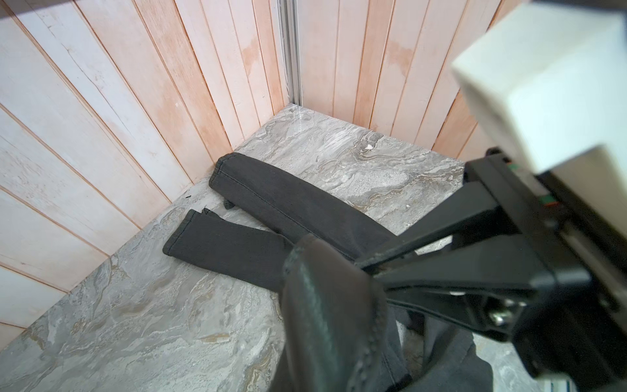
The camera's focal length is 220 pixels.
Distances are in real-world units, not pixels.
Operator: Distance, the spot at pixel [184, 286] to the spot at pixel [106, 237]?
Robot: 17.9 centimeters
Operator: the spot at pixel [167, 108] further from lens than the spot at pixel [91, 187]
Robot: Yes
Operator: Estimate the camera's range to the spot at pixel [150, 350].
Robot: 33.4 centimeters
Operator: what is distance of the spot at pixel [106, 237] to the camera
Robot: 40.9 centimeters
